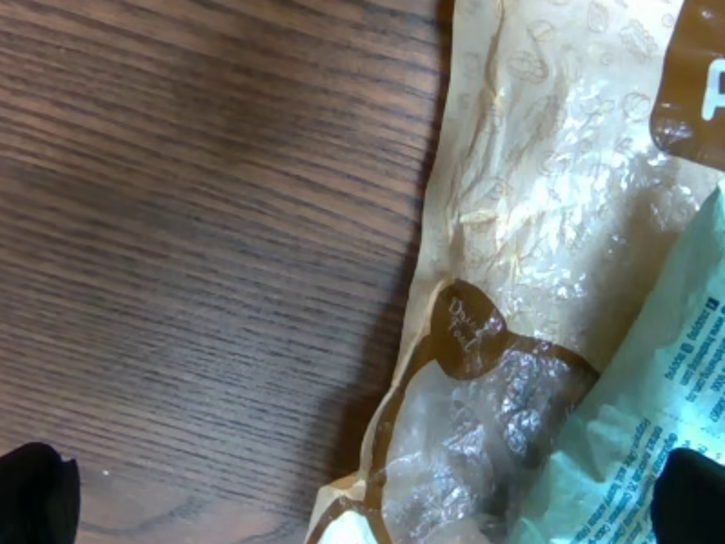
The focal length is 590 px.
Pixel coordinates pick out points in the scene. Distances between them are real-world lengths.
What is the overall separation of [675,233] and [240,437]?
129mm

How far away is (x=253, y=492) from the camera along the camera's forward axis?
184 millimetres

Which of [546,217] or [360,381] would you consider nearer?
[546,217]

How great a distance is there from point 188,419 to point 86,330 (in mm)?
39

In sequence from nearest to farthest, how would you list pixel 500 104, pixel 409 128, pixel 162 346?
pixel 500 104 → pixel 409 128 → pixel 162 346

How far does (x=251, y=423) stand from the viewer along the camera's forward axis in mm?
175

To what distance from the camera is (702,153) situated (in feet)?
0.381

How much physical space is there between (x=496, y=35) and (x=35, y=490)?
116 millimetres

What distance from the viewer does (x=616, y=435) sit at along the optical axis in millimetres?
112

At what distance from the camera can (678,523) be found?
0.295 ft

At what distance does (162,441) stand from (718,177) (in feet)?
0.528

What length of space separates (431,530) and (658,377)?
0.251ft

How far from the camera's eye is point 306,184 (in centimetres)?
15.1

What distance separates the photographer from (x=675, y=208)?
0.385 feet

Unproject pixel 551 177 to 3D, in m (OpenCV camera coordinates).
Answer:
(0.038, -0.019, 0.120)

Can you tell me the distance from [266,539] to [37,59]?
0.508 ft

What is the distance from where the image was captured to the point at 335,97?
14.3 cm

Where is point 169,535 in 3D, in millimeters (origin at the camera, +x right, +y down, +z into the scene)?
(-63, 86, 191)

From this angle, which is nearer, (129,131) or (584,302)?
(584,302)

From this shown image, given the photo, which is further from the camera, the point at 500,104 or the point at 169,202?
the point at 169,202

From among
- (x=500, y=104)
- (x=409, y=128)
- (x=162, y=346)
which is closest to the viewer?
(x=500, y=104)

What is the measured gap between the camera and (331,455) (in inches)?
7.04

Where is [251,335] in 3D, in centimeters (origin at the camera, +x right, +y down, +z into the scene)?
(-3.1, 1.8, 16.6)
